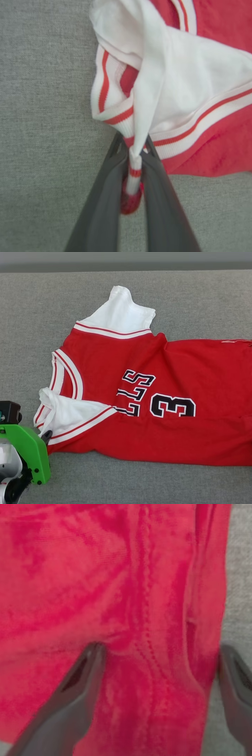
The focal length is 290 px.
What's nearer the camera in this picture, the spot at pixel (x=83, y=612) or the spot at pixel (x=238, y=684)? the spot at pixel (x=238, y=684)
How far into the scene is the red hem @ (x=161, y=680), counting from the camera? Roughly is fine. ~97 mm
what depth is the spot at pixel (x=242, y=687) at
Roughly is fine. ~80 mm
camera to the spot at pixel (x=16, y=609) distance pls
Roughly is fine. ~111 mm
The spot at pixel (x=229, y=678) from the red hem @ (x=161, y=680), distance? Roughly is fine. ~23 mm
Give me the depth of the spot at pixel (x=229, y=678). Roughly is fine. ~83 mm
How far off is the spot at pixel (x=230, y=708) from whoever took this picture? Roughly is fine. ~81 mm
How far does the spot at pixel (x=161, y=521) lie from the point of view of this shot? Roughly is fine. ~82 mm
